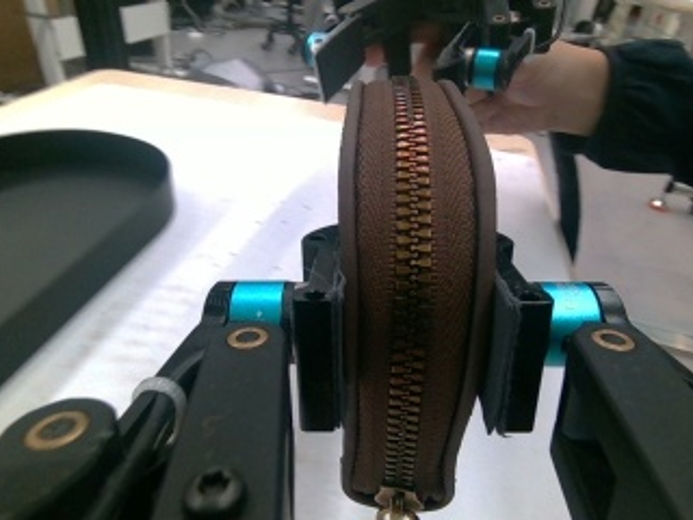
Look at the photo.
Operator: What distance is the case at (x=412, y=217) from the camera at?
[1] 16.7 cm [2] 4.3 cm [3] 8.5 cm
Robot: [3] 8.5 cm
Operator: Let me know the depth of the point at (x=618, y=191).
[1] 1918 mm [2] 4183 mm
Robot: [1] 1918 mm
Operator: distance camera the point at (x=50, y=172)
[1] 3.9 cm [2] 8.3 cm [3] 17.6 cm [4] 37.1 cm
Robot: [4] 37.1 cm
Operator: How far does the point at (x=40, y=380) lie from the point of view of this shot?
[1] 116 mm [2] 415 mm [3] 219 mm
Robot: [3] 219 mm
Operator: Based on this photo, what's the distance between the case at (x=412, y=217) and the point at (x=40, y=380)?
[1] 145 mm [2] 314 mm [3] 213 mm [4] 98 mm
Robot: [3] 213 mm
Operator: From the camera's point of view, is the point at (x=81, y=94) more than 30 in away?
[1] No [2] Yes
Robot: [1] No
